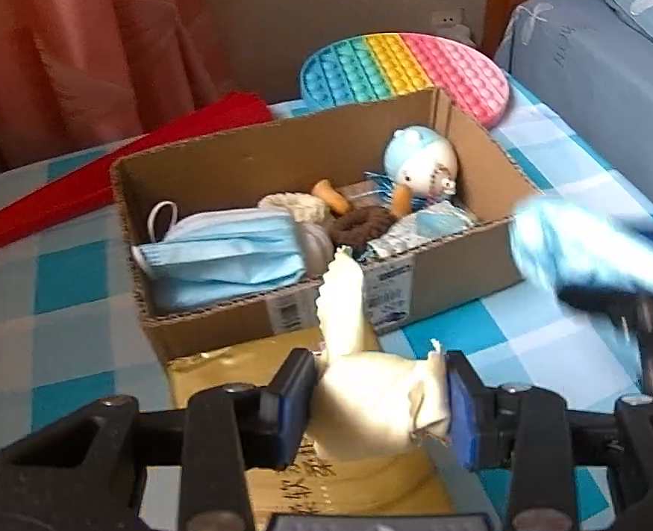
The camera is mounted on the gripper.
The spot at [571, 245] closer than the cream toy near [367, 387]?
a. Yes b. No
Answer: b.
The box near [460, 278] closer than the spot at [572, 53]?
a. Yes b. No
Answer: a.
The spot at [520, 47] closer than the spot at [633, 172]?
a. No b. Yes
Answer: a.
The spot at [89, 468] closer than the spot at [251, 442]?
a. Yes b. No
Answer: a.
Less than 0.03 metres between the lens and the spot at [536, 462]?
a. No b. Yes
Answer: a.
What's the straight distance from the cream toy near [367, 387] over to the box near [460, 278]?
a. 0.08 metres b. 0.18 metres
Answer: b.
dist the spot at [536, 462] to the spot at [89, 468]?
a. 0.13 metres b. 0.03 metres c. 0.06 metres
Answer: c.
